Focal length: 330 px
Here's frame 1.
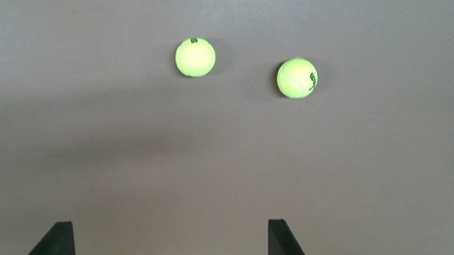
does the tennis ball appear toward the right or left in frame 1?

right

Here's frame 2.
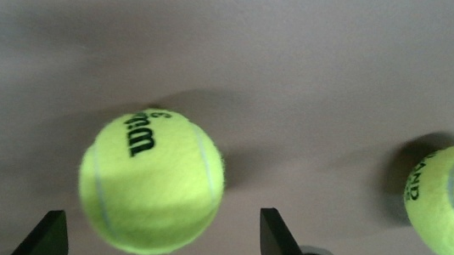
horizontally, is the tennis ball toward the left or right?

left

